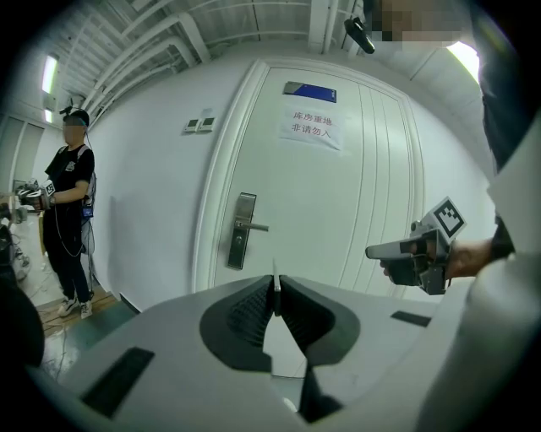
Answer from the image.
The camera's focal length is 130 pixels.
Input: Estimate the camera's range to the surface at <303, 246>.
Output: 51.8 cm
Input: Is the surface at <190, 183> less than 30 cm away from where the picture was taken?
Output: no
Input: Depth reading at the surface at <232, 264>?
Output: 53.4 cm
Input: Looking at this photo, is the surface at <163, 161> farther from the camera than the surface at <364, 232>?
Output: yes
Input: distance from the surface at <364, 232> to the surface at <336, 149>?
Output: 39.3 cm
Input: How far away from the viewer does the surface at <330, 164> sit?
Output: 50.9 cm
Input: Any idea how far the surface at <190, 183> is from the surface at <232, 264>?
Output: 44.2 cm
